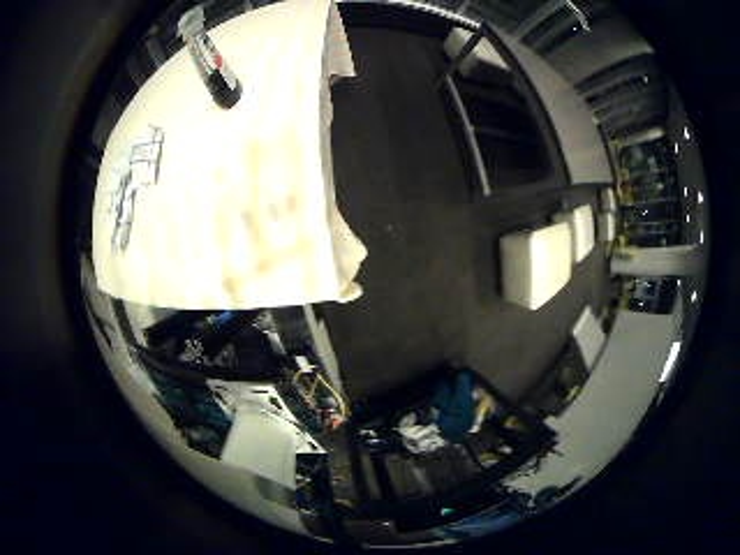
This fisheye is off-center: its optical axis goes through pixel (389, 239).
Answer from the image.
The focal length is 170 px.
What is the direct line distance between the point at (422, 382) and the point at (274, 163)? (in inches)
49.9 in
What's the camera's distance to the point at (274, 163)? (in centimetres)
21.6 cm
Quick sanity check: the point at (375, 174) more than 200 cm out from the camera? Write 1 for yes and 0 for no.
0
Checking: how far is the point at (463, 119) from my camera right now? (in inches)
37.4 in
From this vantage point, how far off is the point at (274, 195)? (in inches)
8.4 in
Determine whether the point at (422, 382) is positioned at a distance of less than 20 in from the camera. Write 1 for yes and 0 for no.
0
